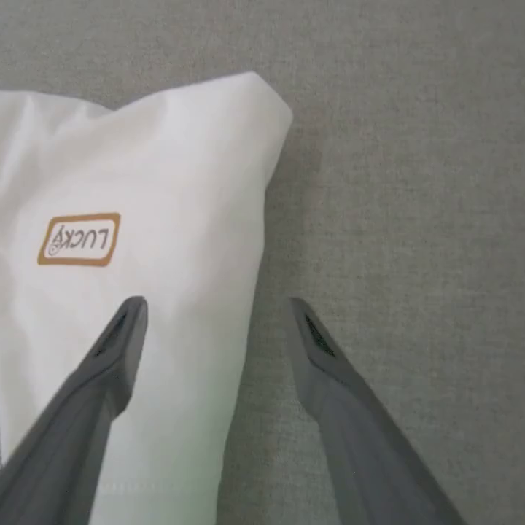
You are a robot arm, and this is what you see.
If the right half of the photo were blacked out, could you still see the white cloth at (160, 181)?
yes

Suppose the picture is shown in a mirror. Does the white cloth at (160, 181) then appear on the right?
yes

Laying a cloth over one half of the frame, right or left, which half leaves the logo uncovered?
right

